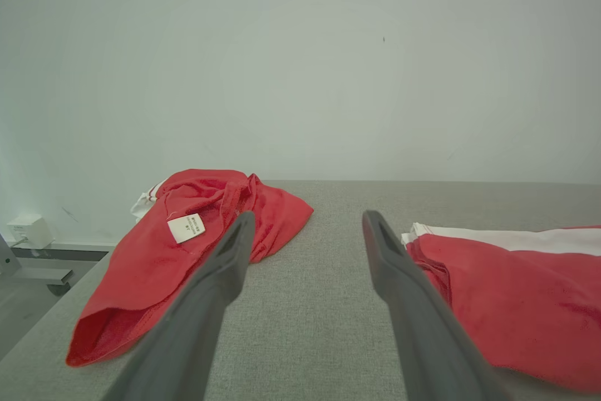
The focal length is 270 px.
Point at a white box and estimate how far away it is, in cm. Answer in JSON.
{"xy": [29, 231], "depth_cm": 76.1}
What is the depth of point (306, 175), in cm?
68.2
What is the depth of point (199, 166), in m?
0.689
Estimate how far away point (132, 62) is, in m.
0.587
